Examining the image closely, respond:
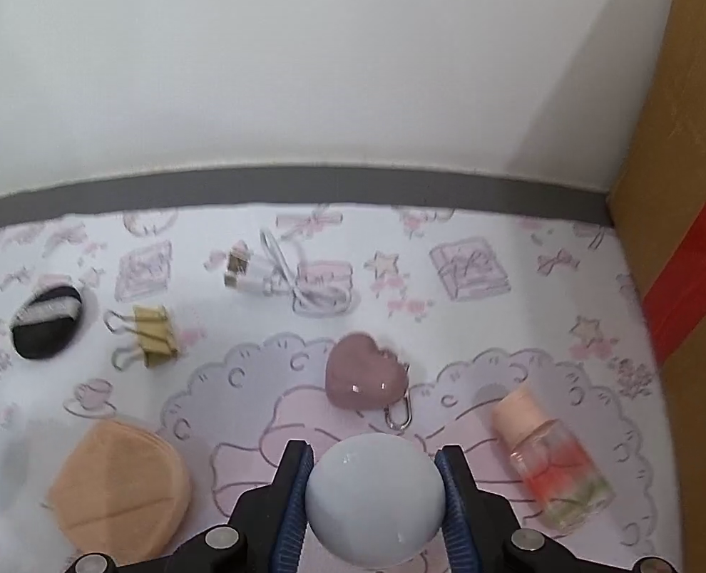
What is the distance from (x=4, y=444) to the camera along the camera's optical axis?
0.583 ft

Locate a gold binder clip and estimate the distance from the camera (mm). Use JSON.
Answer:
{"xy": [149, 336], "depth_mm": 205}

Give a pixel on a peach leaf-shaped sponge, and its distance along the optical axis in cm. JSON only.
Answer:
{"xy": [119, 496], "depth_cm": 14.8}

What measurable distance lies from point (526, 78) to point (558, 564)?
25.9cm

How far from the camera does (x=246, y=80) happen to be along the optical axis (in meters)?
0.263

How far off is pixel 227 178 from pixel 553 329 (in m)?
0.237

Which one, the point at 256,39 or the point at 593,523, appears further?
the point at 256,39

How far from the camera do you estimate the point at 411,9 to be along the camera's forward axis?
8.43 inches

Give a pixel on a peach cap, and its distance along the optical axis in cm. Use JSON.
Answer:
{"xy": [518, 413], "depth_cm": 16.1}

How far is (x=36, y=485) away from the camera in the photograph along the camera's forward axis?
0.537ft

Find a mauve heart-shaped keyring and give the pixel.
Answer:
[366, 370]

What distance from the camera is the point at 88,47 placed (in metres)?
0.238

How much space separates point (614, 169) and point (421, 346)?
0.662 feet

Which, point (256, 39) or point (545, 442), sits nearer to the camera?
point (545, 442)

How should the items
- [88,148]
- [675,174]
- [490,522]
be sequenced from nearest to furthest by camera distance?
[490,522] < [675,174] < [88,148]

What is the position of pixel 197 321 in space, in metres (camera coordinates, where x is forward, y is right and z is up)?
(0.222, -0.082, -0.017)

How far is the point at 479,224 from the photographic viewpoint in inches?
10.16

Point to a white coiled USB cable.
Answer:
(290, 279)

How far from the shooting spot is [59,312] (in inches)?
8.48

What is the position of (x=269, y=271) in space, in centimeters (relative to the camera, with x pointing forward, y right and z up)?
(22.5, -4.3, 0.8)

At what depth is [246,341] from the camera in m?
0.212

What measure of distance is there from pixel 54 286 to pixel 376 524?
0.249m
